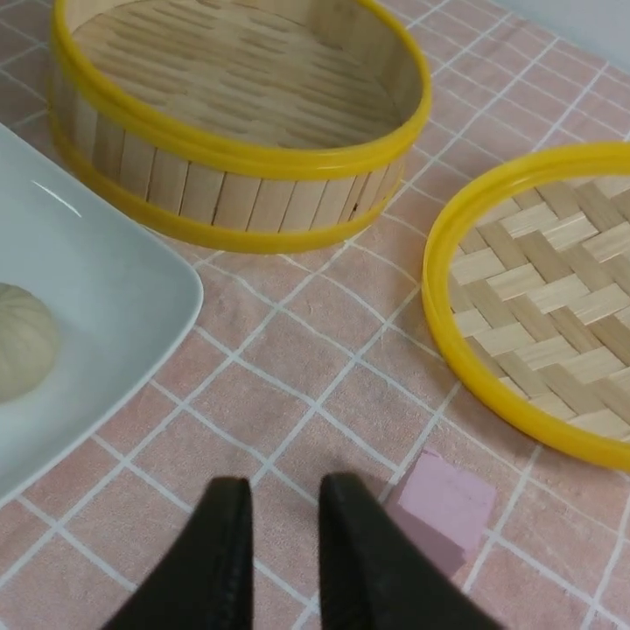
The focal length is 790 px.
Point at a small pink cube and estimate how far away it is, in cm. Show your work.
Position in the image: (442, 500)
Opposite edges: (401, 481), (481, 540)
Span in the image = √((481 − 401)² + (540 − 481)²) = 99 px
Physical span ≈ 3.7 cm
Distance = focal length × physical span / span in the image = 790 × 3.7 / 99 = 29.5 cm
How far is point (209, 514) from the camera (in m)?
0.10
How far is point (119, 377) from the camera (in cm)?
35.1
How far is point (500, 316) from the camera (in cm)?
43.6
